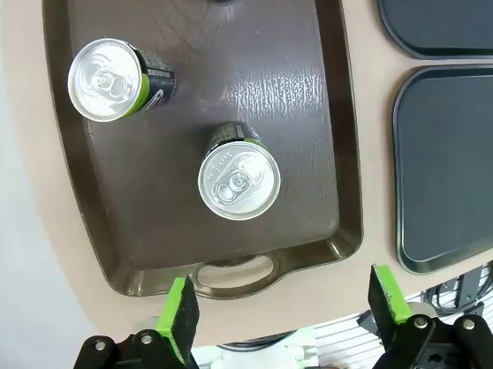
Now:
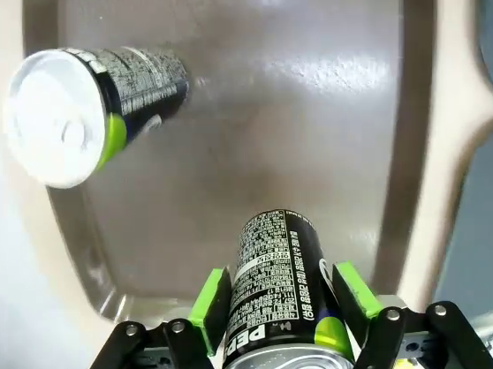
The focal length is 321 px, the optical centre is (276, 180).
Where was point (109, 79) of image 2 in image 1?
[140, 53]
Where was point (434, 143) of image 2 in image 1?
[360, 97]
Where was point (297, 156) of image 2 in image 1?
[258, 120]
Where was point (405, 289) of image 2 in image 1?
[369, 225]
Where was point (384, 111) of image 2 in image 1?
[316, 78]
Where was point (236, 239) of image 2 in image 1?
hidden
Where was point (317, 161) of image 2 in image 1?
[274, 122]
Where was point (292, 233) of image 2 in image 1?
hidden
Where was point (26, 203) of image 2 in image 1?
[44, 197]
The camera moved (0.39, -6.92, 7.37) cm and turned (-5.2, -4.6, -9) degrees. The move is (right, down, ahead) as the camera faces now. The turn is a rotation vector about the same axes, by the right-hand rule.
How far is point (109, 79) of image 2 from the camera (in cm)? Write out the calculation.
In image 1: (140, 53)
Lens distortion: too large to triangulate
Depth by eye ≈ 10.1 cm
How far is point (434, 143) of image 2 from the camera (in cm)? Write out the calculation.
In image 1: (360, 97)
Lens distortion: too large to triangulate
Depth by eye ≈ 23.0 cm
